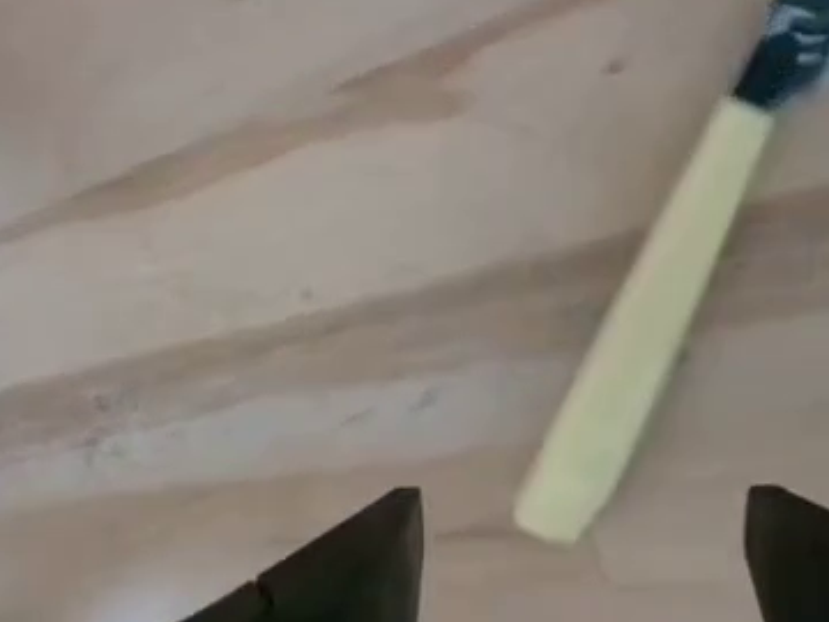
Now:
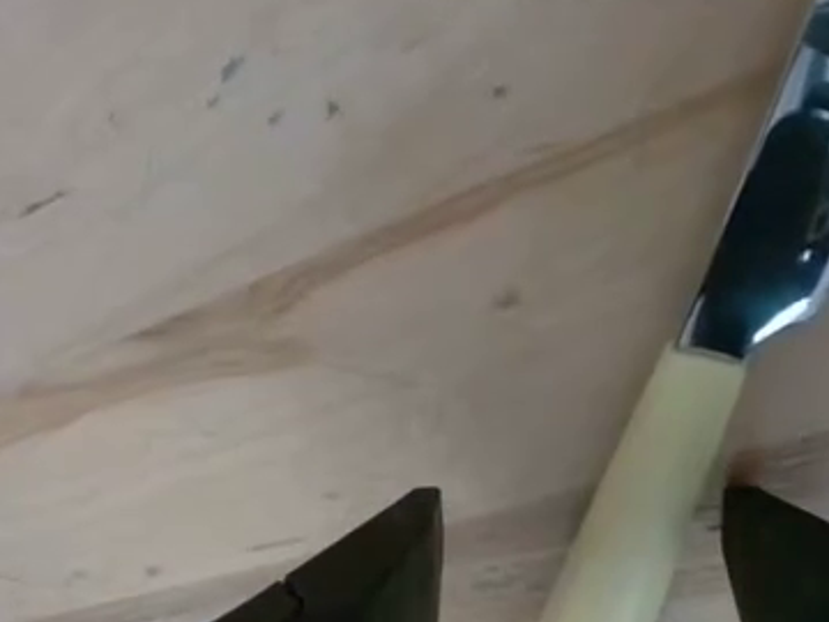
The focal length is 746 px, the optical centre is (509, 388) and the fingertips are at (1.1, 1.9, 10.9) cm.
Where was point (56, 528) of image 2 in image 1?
[243, 253]
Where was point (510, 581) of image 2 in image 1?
[577, 308]
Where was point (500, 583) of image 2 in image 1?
[570, 310]
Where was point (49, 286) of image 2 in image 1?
[284, 40]
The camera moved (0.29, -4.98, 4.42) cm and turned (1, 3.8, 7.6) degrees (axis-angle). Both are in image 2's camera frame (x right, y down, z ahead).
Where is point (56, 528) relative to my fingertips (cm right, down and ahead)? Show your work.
Match in image 1: (243, 253)
Lens distortion: small
Corrected for the turn = (243, 253) rotated by (-1, -3.8, -7.6) degrees = (171, 303)
Parallax in y = 303 − 528 = -225 px
Pixels from centre = 303 − 388 = -85 px
Depth = (focal length × move down − pixels from centre × move ahead) ÷ parallax = (746 × (-4.98) − (-85) × 4.42) ÷ (-225) = (-3715.08 − (-375.7)) ÷ (-225) = -3339.38 ÷ (-225) = 14.8 cm
Right of the camera = (x − centre x) × depth ÷ focal length = (56 − 509) × 14.8 ÷ 746 = -9.0 cm
Down from the camera = (y − centre y) × depth ÷ focal length = (528 − 388) × 14.8 ÷ 746 = 2.8 cm
Offset = (right, down, depth) − fingertips = (-9.0, 2.8, 14.8) − (1.1, 1.9, 10.9) = (-10.1, 0.9, 3.9) cm
If I closed now, would that point be between the fingertips? no
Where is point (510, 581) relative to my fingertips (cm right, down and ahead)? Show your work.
Match in image 1: (577, 308)
Lens distortion: small
Corrected for the turn = (577, 308) rotated by (-1, -3.8, -7.6) degrees = (517, 316)
Parallax in y = 316 − 581 = -265 px
Pixels from centre = 316 − 388 = -72 px
Depth = (focal length × move down − pixels from centre × move ahead) ÷ parallax = (746 × (-4.98) − (-72) × 4.42) ÷ (-265) = (-3715.08 − (-318.24)) ÷ (-265) = -3396.84 ÷ (-265) = 12.8 cm
Right of the camera = (x − centre x) × depth ÷ focal length = (510 − 509) × 12.8 ÷ 746 = 0.0 cm
Down from the camera = (y − centre y) × depth ÷ focal length = (581 − 388) × 12.8 ÷ 746 = 3.3 cm
Offset = (right, down, depth) − fingertips = (0.0, 3.3, 12.8) − (1.1, 1.9, 10.9) = (-1.1, 1.4, 1.9) cm
If I closed now, would that point be between the fingertips? no
